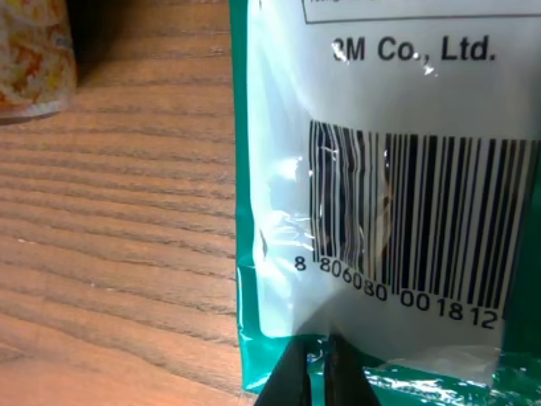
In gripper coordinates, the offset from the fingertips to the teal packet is 3 cm to the right, 5 cm up and 1 cm back.
